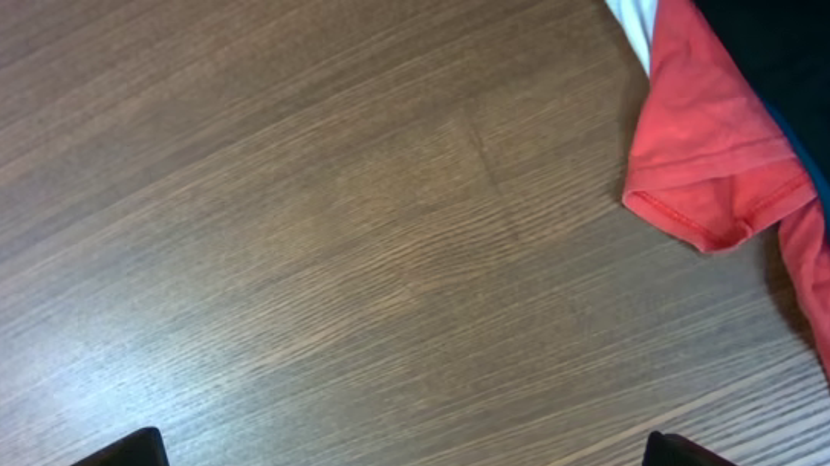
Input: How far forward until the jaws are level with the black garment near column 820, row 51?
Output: approx. 0.231 m
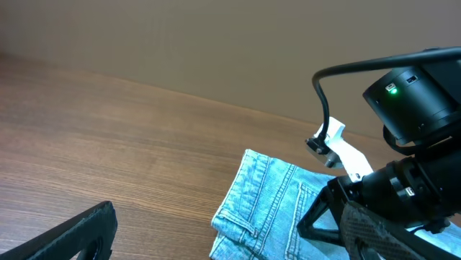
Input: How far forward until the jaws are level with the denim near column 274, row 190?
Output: approx. 0.201 m
